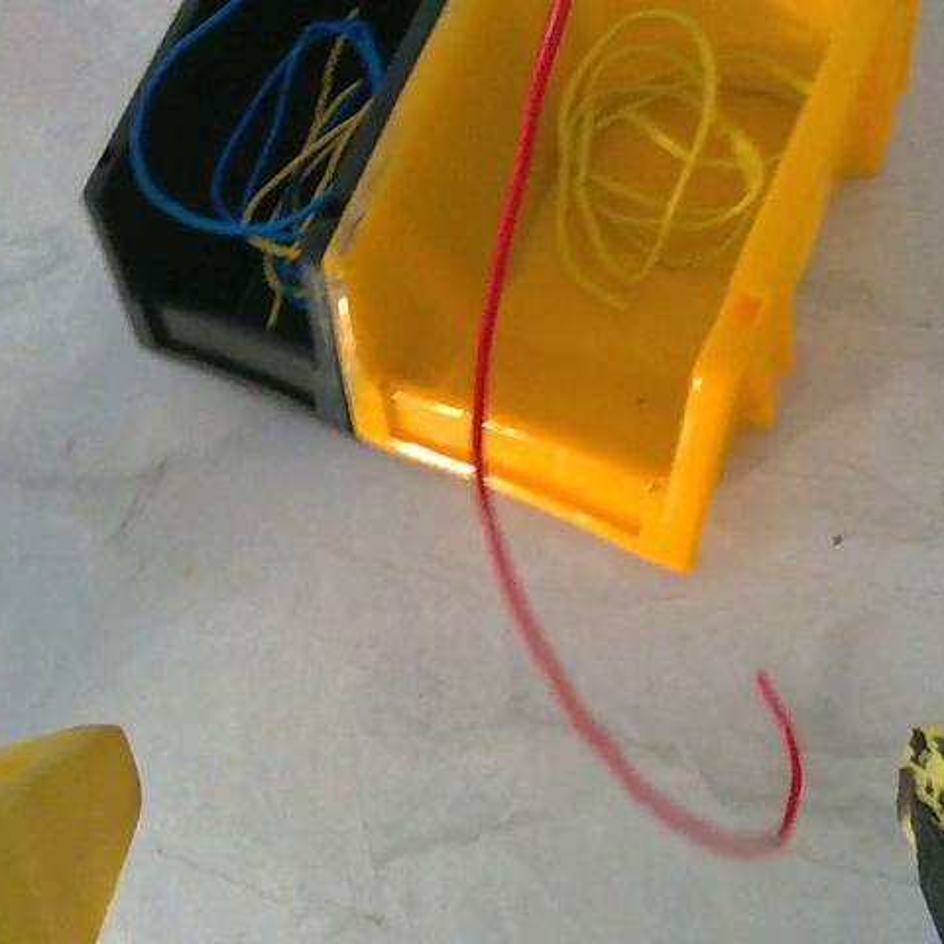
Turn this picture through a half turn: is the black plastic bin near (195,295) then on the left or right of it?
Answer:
Right.
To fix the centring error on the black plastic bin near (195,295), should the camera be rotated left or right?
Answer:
Left.
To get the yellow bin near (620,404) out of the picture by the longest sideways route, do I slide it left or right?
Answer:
Left.
